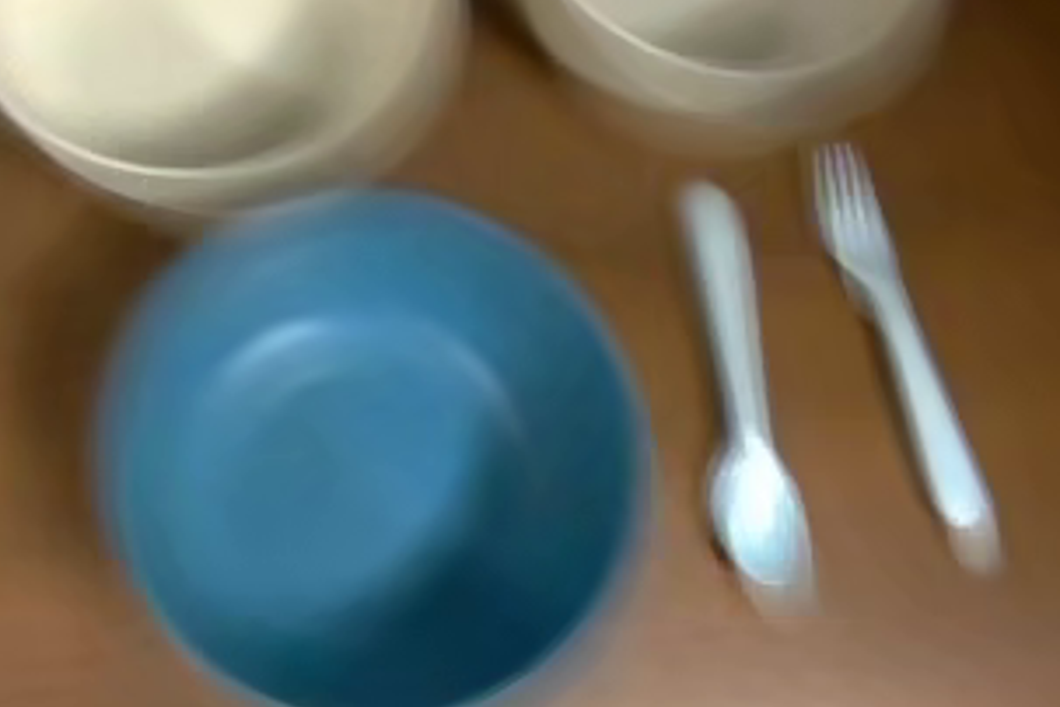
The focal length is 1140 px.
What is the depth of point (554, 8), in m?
0.403
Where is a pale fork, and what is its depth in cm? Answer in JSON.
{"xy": [851, 218], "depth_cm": 46.8}
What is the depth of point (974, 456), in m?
0.457
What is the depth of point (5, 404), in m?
0.403
